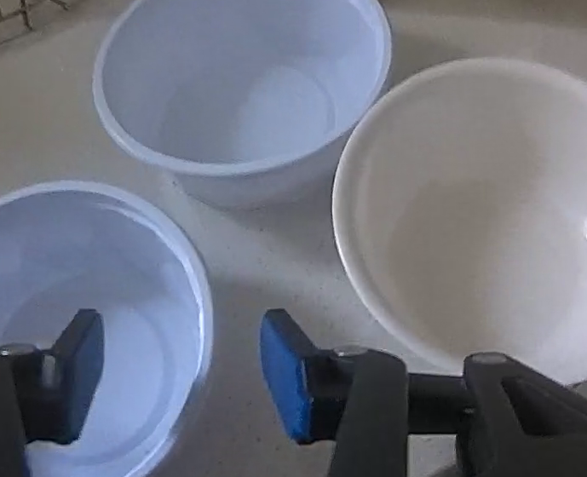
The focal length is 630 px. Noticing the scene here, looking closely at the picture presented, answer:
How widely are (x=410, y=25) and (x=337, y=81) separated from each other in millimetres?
59

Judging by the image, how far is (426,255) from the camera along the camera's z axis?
240 millimetres

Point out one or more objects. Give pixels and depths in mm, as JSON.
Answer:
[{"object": "white ceramic bowl", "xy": [512, 215], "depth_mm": 244}]

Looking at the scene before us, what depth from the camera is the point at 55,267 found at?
7.98 inches

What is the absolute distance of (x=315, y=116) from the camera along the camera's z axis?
10.75 inches

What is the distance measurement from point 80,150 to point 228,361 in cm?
12.7

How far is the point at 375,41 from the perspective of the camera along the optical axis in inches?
9.26

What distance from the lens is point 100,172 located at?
0.898ft

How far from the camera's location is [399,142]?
22.1 cm

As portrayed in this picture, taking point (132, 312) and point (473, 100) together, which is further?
point (473, 100)

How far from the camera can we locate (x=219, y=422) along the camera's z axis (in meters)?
0.214

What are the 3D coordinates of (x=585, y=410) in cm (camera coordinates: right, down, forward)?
(4.2, 2.5, 8.1)

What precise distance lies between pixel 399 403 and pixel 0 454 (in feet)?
0.171

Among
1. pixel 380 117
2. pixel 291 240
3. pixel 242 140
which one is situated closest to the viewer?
pixel 380 117

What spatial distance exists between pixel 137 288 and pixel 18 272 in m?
0.043

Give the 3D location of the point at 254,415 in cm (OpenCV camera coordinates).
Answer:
(-1.2, 6.2, 21.7)

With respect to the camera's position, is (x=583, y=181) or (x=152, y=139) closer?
(x=583, y=181)

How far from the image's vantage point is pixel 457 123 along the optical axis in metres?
0.229
